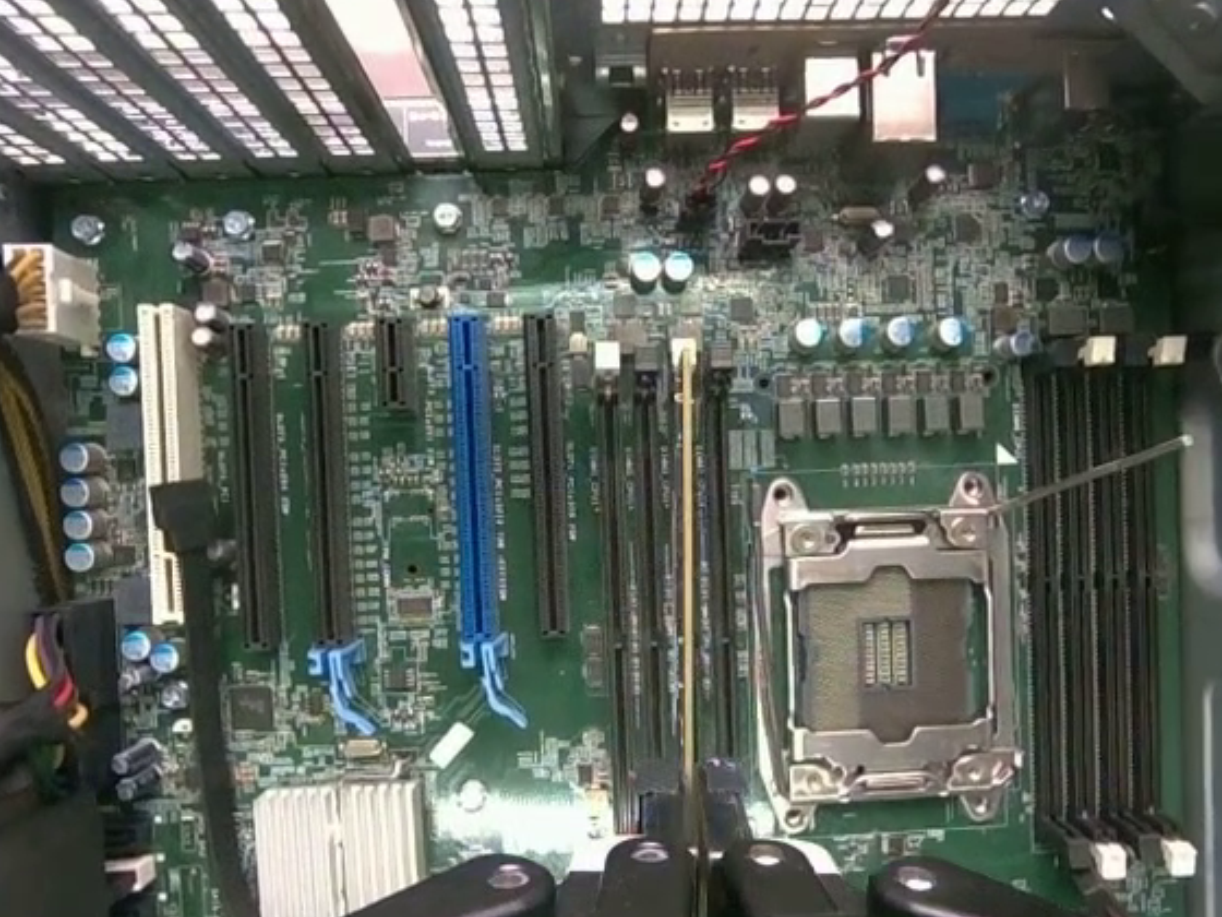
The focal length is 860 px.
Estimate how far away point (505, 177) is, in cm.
24.5
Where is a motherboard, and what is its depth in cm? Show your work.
Pixel: (618, 485)
Opposite edges: (85, 585), (1177, 533)
Size in pixels = √((1177 - 85)² + (585 - 533)²) = 1093 px
Physical size ≈ 31.8 cm
Depth = focal length × physical size / size in pixels = 860 × 31.8 / 1093 = 25.0 cm
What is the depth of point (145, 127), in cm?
20.8
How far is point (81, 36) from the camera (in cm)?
16.6
